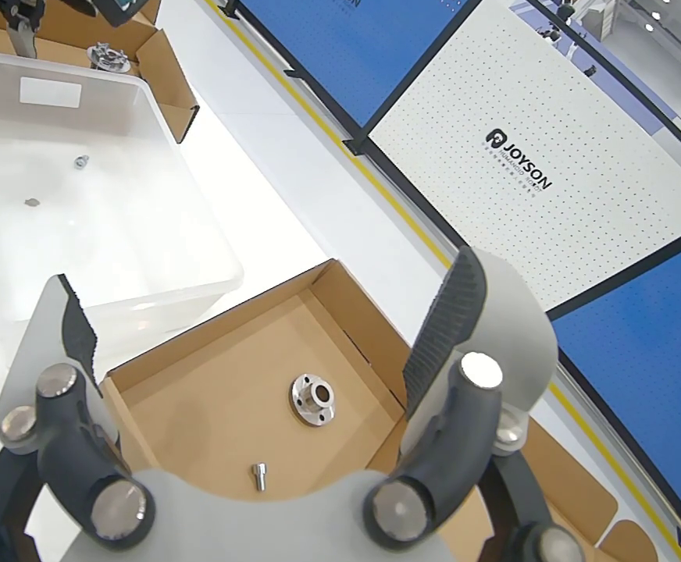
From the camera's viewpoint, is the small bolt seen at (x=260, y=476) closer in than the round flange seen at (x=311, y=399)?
yes
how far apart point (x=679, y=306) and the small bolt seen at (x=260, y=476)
About 1659 mm, straight-line.
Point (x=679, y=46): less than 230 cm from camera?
no
